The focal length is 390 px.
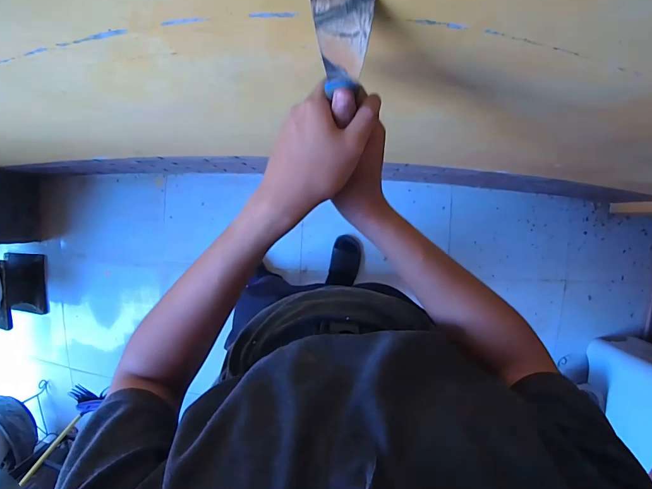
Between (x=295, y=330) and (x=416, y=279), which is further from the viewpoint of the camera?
(x=295, y=330)

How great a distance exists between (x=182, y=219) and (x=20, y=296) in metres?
0.979

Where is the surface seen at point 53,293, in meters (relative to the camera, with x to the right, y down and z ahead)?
(-1.376, 0.244, 1.602)

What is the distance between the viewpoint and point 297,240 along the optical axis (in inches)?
59.47

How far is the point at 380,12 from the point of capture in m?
0.273

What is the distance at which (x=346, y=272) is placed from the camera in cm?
150.7

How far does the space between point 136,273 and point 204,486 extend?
1.587 meters

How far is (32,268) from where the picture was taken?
148.8 centimetres

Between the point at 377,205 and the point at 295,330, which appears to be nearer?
the point at 377,205

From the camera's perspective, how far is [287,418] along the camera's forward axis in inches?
10.71

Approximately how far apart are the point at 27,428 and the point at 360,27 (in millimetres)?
2222

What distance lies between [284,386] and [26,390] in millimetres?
2179

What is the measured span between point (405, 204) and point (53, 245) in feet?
5.435

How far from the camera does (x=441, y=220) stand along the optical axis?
1.480 meters

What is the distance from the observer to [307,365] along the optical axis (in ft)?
1.139

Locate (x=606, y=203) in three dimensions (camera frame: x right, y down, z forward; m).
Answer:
(1.273, -0.186, 1.424)

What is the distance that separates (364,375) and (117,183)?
62.40 inches

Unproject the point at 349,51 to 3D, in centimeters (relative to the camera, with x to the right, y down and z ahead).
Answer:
(2.0, -16.0, 29.5)

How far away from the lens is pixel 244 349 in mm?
459

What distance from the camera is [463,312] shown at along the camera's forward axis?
14.89 inches
